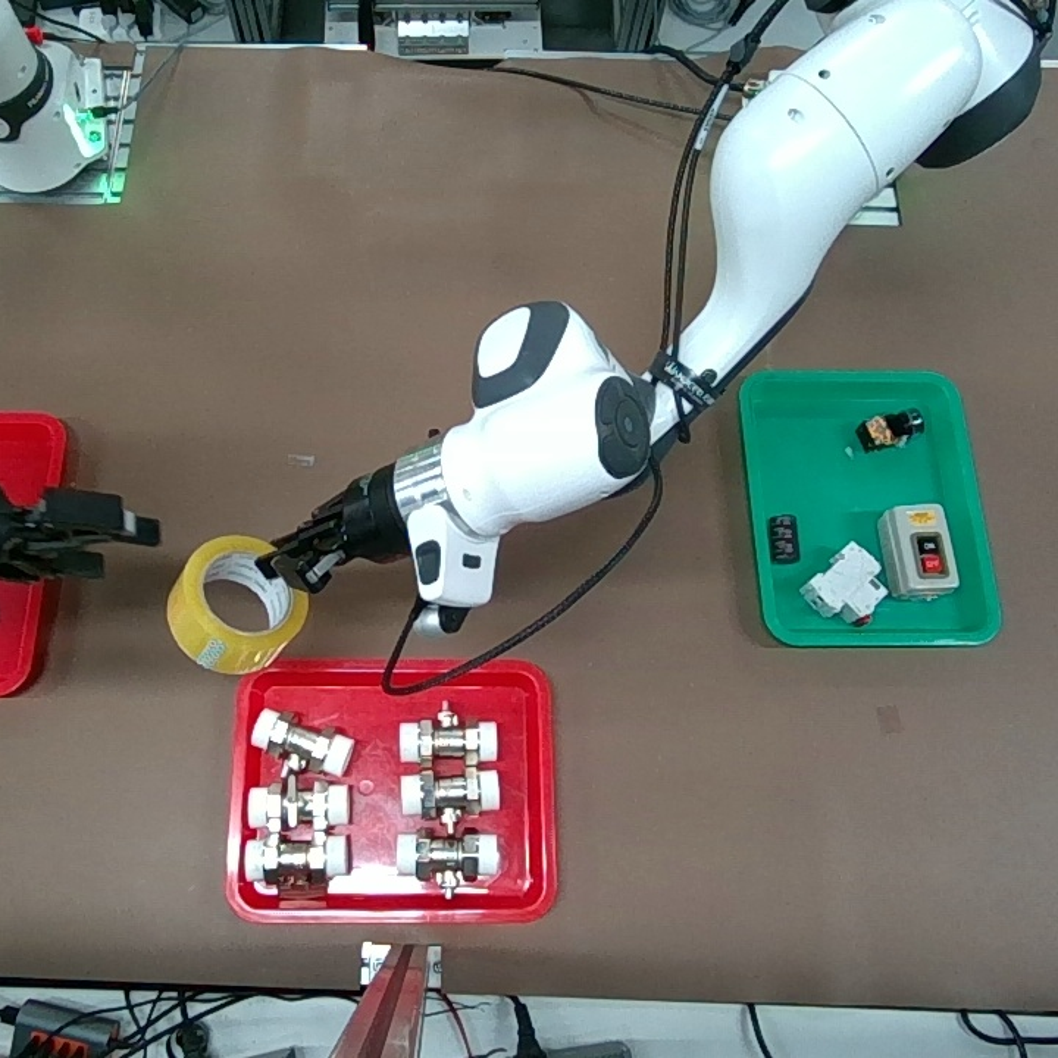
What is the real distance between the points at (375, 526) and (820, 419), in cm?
68.4
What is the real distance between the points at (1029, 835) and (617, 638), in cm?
47.0
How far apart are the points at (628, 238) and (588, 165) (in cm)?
12.3
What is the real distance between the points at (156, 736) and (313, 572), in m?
0.400
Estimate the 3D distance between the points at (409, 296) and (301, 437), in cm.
23.4
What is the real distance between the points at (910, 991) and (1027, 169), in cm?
104.9
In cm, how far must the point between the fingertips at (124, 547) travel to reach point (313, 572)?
17.0
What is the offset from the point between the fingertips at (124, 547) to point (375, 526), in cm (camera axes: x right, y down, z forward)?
21.3, -1.7, -6.2
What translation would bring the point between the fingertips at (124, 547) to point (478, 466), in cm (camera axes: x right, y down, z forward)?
28.8, -5.9, -12.8
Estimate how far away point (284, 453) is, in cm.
115.1
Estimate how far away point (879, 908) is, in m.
0.984
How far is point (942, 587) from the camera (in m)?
1.047
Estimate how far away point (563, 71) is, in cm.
132.6
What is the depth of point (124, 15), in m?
2.214
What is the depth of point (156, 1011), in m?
0.948
